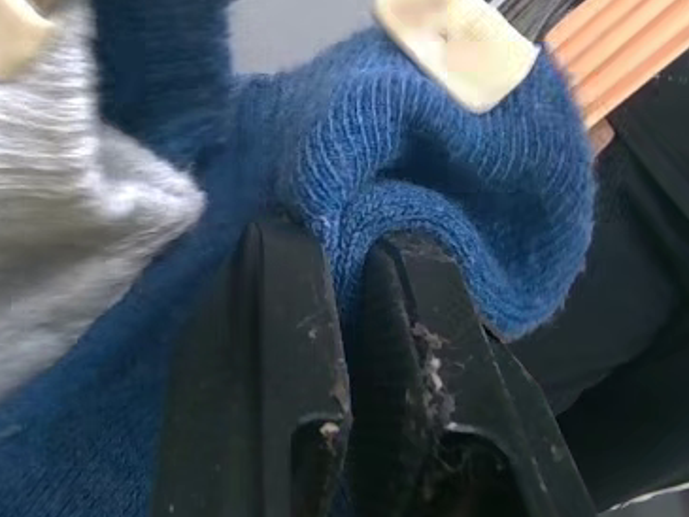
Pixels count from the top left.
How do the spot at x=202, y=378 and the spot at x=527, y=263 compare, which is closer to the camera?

That's the spot at x=202, y=378.

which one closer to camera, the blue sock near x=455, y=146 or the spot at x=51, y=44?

The closer one is the spot at x=51, y=44.

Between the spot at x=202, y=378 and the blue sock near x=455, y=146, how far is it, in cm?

The distance is about 4.6 cm.

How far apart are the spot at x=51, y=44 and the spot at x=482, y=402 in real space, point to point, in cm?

I'd say 5.2 cm.

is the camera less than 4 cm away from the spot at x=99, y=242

No.

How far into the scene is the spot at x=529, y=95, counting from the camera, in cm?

Roughly 10.0 cm from the viewpoint.

